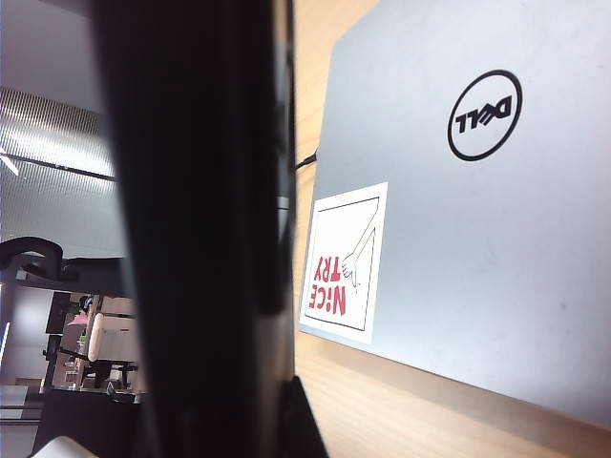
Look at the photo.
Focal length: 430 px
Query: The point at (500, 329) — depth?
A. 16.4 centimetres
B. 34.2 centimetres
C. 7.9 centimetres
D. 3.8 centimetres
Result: A. 16.4 centimetres
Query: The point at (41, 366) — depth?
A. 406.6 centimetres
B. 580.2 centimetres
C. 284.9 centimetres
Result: A. 406.6 centimetres
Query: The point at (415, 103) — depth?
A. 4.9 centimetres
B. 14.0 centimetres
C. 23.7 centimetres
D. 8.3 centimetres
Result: C. 23.7 centimetres
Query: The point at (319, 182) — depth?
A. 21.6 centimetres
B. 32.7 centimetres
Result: B. 32.7 centimetres
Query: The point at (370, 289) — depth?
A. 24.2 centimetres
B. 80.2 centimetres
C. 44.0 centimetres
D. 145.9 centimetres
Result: A. 24.2 centimetres
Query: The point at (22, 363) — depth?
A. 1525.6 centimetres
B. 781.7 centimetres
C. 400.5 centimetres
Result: C. 400.5 centimetres
